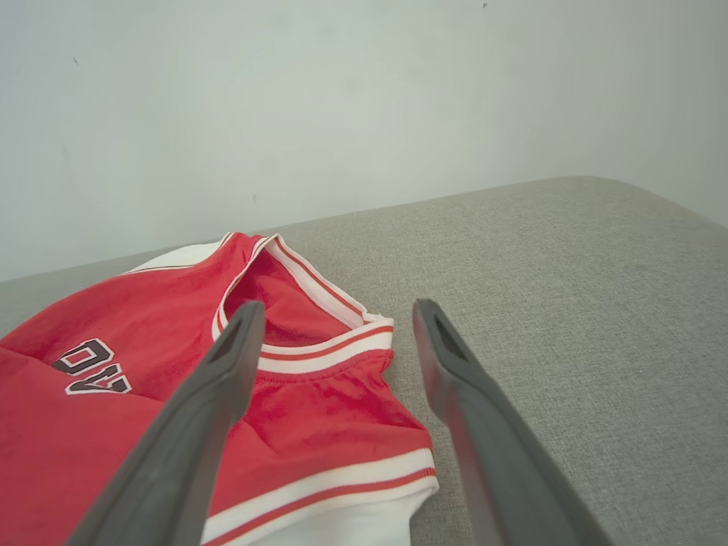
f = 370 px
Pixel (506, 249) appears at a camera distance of 0.32 meters.
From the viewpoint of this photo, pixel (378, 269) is 0.32 meters away.
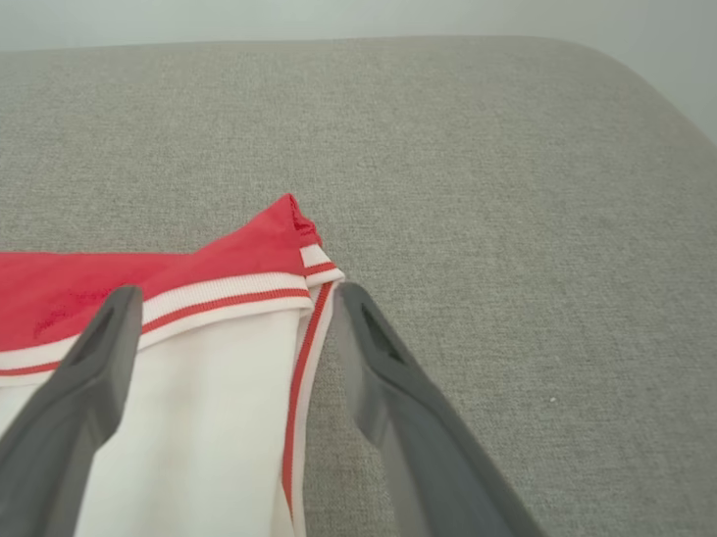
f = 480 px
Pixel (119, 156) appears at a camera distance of 0.25 meters.
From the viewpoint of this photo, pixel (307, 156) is 0.27 meters away.
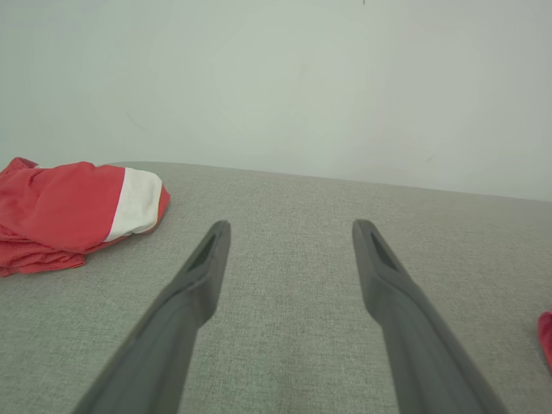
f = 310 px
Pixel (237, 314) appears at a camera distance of 0.22 meters.
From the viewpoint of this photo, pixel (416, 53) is 0.51 meters away.
